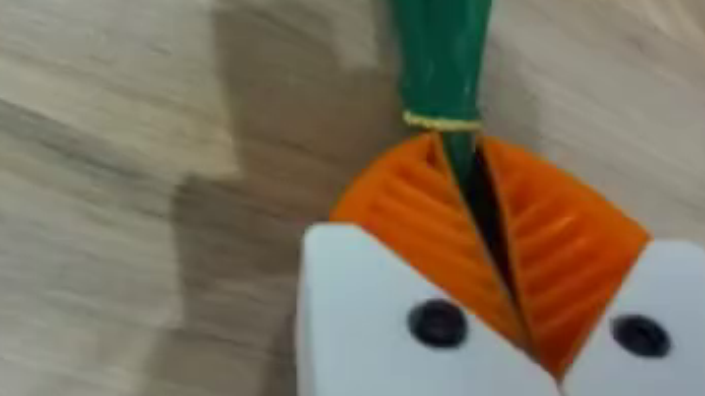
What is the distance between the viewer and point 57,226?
0.619 feet

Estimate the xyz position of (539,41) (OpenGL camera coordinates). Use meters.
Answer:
(0.053, 0.045, -0.219)

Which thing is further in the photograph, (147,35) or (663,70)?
(663,70)

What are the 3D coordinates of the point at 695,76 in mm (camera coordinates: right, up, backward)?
(105, 38, -239)

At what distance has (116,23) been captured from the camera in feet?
0.588

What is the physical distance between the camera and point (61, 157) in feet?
0.604

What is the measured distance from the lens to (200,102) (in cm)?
19.2

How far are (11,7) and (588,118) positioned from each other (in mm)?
166

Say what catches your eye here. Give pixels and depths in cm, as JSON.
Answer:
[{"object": "green stem", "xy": [441, 21], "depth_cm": 19.6}]

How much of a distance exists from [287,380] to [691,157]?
0.477 ft

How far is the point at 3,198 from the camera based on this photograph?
18.2 centimetres

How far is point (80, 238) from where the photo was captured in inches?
7.54

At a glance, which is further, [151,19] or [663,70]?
[663,70]

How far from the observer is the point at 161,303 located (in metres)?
0.204

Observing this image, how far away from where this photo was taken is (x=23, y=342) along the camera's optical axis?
0.637 feet

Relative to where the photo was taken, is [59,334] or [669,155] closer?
[59,334]

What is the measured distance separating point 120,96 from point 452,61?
0.086 meters

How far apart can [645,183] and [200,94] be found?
14.4cm
